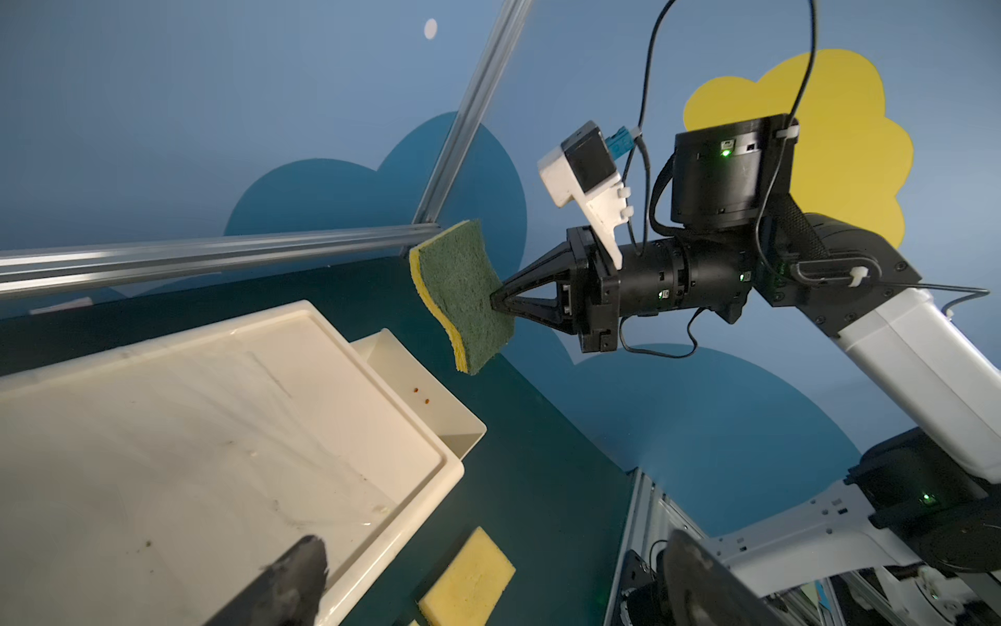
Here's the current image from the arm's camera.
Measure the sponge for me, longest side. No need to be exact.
0.11 m
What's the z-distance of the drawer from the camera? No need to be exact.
0.44 m
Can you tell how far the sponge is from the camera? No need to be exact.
0.29 m
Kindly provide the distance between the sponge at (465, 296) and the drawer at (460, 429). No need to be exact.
0.21 m
